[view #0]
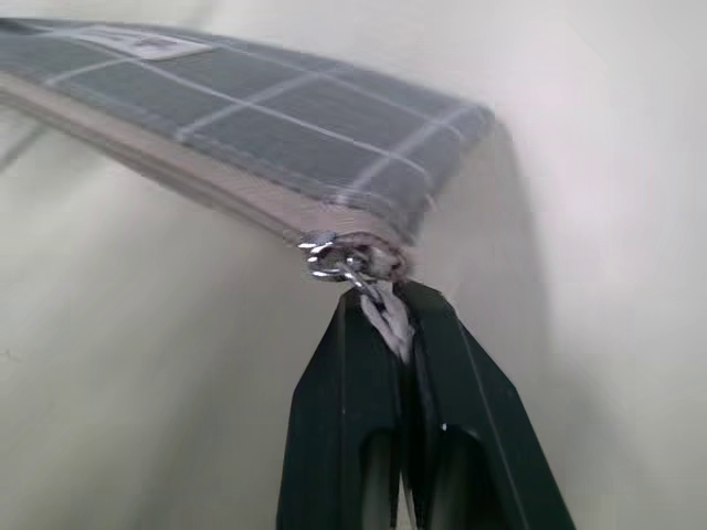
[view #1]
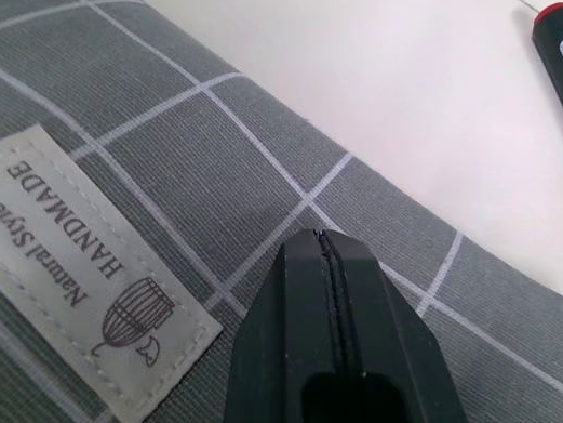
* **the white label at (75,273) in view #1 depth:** 8 centimeters
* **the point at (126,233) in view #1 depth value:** 9 centimeters
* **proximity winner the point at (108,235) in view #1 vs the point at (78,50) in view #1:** the point at (108,235) in view #1
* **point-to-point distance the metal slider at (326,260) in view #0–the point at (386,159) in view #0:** 4 centimeters
